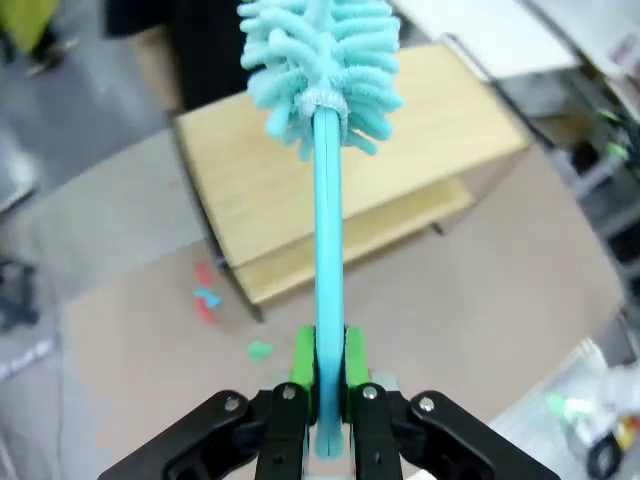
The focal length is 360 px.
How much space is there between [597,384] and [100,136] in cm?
249.4

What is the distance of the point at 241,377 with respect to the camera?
0.612 meters

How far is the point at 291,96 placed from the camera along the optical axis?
13.4cm

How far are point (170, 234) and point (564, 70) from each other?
3110mm

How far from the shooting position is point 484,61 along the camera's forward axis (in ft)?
3.154

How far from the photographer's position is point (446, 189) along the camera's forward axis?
585 mm

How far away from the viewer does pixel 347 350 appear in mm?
126

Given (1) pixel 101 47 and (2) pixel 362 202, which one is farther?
(1) pixel 101 47

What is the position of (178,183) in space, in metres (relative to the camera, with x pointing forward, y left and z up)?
(1.734, 0.746, 0.319)

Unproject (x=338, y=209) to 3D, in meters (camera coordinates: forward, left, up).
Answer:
(0.124, -0.005, 0.013)

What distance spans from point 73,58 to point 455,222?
2882mm

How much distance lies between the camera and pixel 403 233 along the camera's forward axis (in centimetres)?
55.3

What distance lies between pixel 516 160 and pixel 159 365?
3.069ft

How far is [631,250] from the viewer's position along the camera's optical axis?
5.139ft

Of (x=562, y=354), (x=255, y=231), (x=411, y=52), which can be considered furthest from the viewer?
(x=562, y=354)

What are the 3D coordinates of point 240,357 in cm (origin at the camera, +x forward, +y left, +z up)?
(62.5, 15.3, -20.1)

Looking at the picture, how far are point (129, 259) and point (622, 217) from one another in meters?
2.518

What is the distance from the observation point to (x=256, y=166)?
371 mm

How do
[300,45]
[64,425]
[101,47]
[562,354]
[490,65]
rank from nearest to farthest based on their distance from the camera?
[300,45], [562,354], [490,65], [64,425], [101,47]

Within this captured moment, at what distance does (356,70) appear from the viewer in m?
0.124

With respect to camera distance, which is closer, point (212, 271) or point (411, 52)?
point (411, 52)

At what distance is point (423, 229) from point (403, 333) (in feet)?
0.724

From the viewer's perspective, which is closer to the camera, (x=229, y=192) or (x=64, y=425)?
(x=229, y=192)
